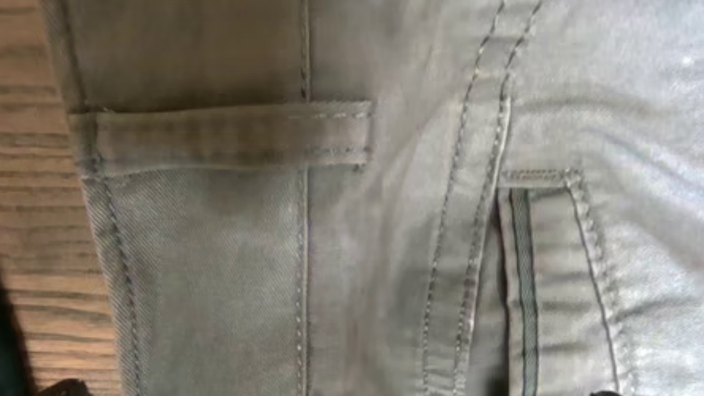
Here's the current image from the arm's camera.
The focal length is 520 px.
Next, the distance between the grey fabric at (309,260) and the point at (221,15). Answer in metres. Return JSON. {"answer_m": 0.065}
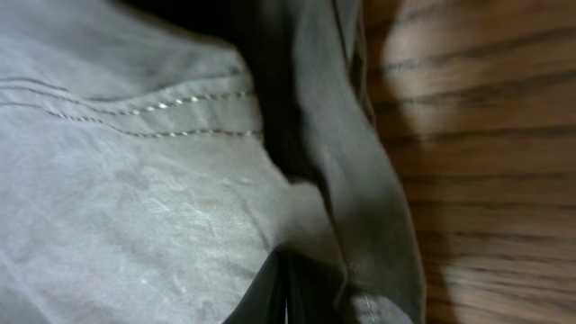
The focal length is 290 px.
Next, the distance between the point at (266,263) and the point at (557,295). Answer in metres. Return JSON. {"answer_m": 0.074}
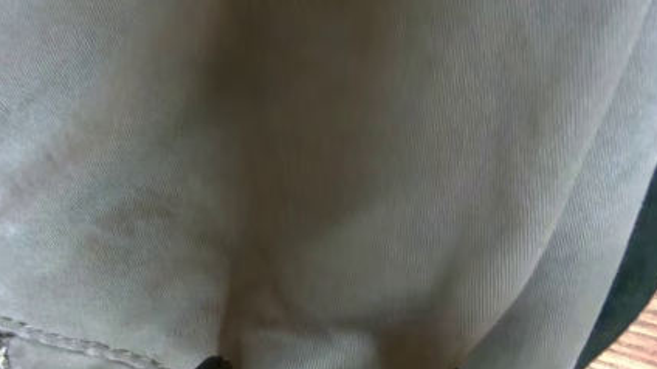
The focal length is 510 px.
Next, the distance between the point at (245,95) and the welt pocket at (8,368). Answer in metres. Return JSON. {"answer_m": 0.081}
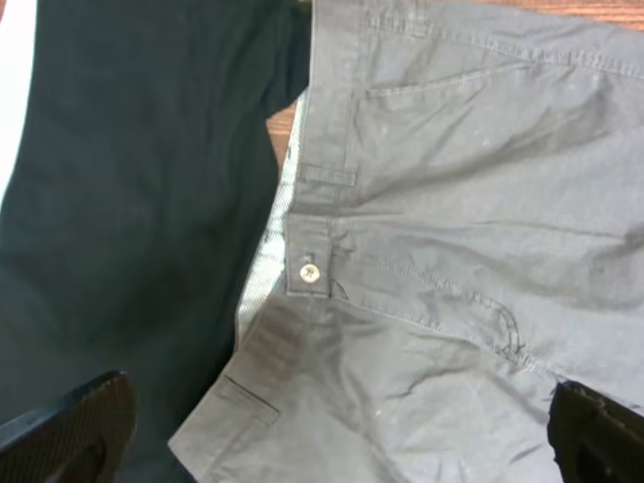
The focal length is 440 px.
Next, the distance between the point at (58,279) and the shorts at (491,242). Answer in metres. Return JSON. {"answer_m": 0.351}
